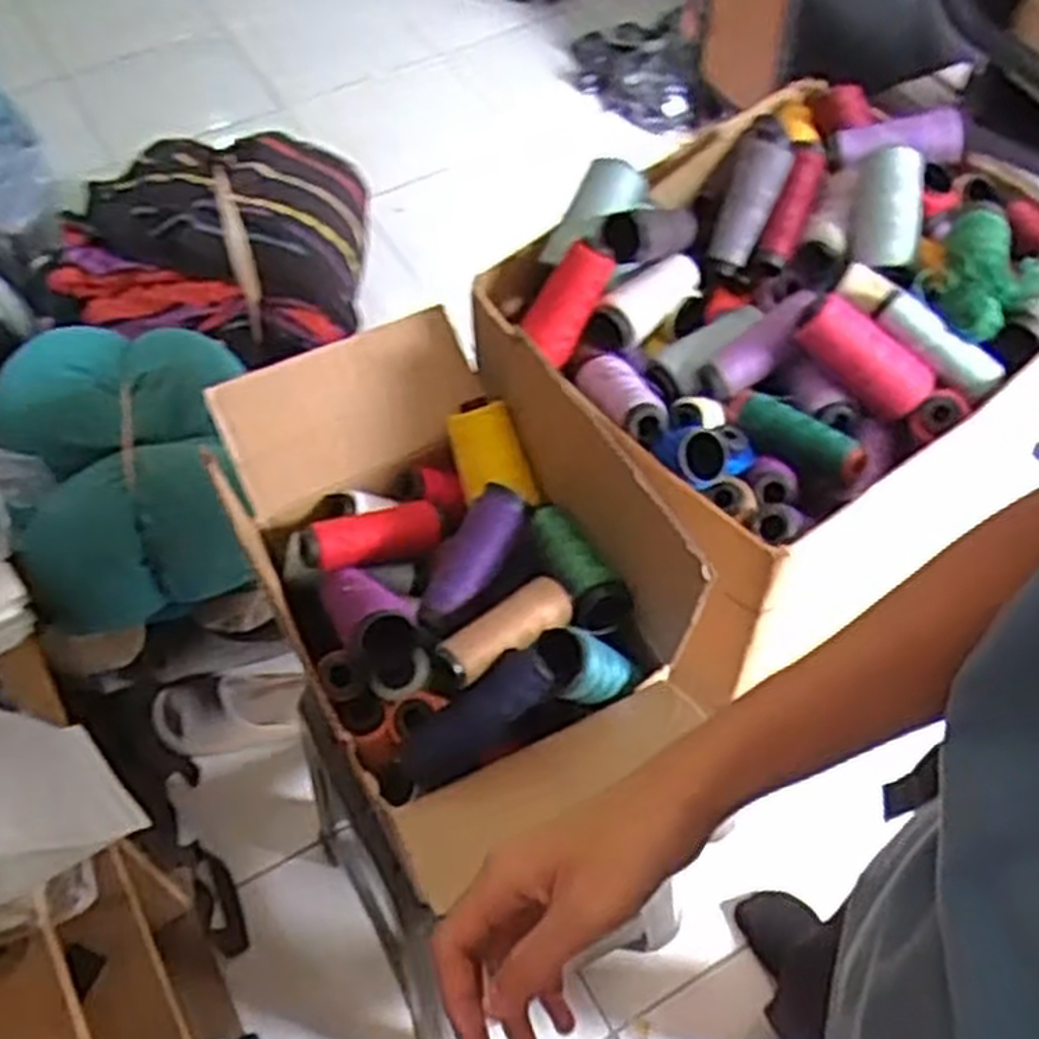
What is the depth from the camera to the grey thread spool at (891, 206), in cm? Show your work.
Edges: (891, 146), (879, 268)
Actual span parallel to the image plane ≈ 10.7 cm
Span in pixels = sqrt((891 - 879)^2 + (268 - 146)^2) = 123 px
Focal length ≈ 1050 px
Depth = focal length * actual span / span in pixels = 1050 * 10.7 / 123 = 91.3 cm
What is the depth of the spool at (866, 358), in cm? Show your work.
Edges: (809, 311), (921, 405)
Actual span parallel to the image plane ≈ 11.7 cm
Span in pixels = sqrt((921 - 809)^2 + (405 - 311)^2) = 146 px
Depth = focal length * actual span / span in pixels = 1050 * 11.7 / 146 = 84.1 cm
